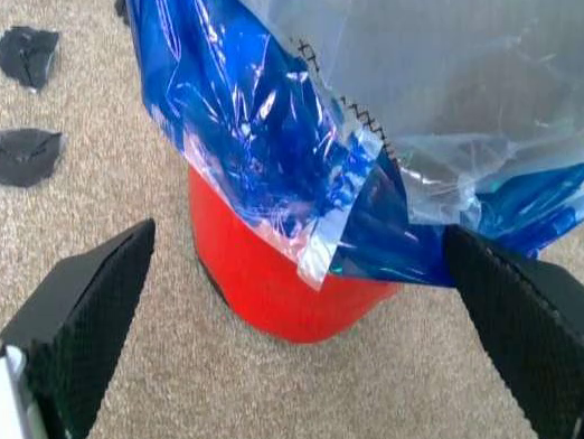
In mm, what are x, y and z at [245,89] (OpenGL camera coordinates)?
(-14, 30, -111)

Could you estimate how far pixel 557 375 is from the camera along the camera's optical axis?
0.083m

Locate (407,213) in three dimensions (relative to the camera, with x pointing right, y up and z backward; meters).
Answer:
(0.039, 0.001, -0.124)

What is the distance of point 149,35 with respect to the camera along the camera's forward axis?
0.380ft

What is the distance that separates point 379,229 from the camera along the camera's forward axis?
0.122 metres

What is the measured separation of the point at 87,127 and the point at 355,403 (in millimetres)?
294

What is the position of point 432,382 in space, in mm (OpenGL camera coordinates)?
(120, -105, -315)

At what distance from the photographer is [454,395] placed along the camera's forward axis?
315 mm

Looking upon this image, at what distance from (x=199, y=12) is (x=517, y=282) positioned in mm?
104

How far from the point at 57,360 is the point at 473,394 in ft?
1.101

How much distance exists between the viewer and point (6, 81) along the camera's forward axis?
314mm

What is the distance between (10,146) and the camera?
28.9 cm

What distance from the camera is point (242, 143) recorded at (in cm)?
11.4

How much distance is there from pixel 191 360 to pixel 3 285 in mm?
142

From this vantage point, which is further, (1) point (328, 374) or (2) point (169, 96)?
(1) point (328, 374)

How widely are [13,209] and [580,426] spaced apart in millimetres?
342

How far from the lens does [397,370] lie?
311mm

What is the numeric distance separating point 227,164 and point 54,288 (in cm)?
5.6

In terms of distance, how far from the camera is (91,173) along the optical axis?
0.303 m

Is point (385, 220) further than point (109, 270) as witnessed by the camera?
Yes

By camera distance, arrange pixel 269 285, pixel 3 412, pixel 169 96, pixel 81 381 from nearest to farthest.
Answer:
1. pixel 3 412
2. pixel 81 381
3. pixel 169 96
4. pixel 269 285

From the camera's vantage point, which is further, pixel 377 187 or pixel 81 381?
pixel 377 187

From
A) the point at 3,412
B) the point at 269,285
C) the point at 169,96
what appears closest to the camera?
the point at 3,412
